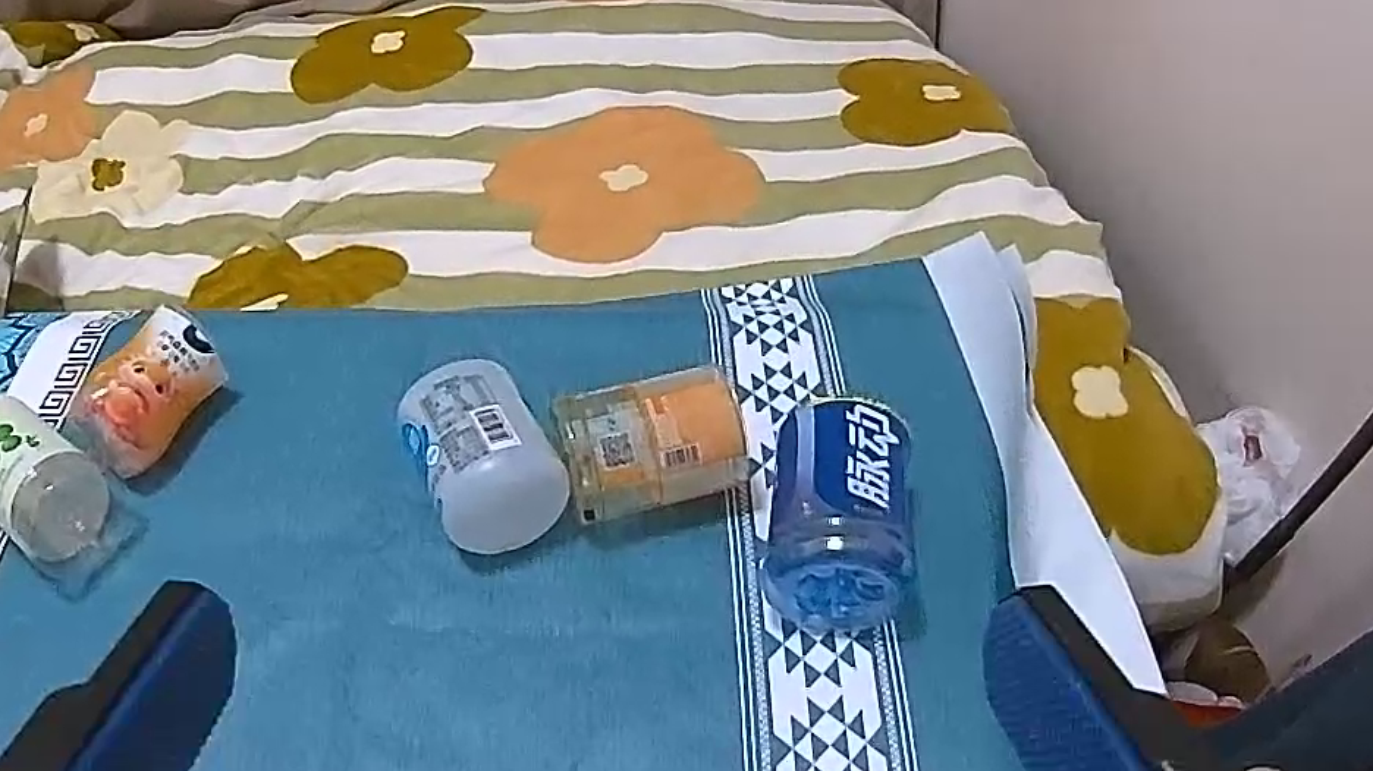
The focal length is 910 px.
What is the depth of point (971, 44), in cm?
133.2
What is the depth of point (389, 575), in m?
0.403
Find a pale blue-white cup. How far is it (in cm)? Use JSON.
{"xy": [478, 456], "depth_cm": 37.7}
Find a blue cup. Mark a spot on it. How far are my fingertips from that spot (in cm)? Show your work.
Where the fingertips would meet: pixel (608, 589), depth: about 12.9 cm
Blue cup: pixel (838, 515), depth: about 34.4 cm
Forward = object depth - fingertip depth = 34.4 - 12.9 = 21.5 cm
Right of the fingertips: about 9.2 cm
Down from the fingertips: about 3.2 cm
Straight-line distance = sqrt(forward^2 + right^2 + down^2) = sqrt(21.5^2 + 9.2^2 + 3.2^2) = 23.6 cm
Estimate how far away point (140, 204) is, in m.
1.005
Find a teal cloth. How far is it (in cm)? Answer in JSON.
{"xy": [483, 749], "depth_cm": 33.8}
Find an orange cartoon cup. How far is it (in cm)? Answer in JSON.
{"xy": [153, 390], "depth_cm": 43.5}
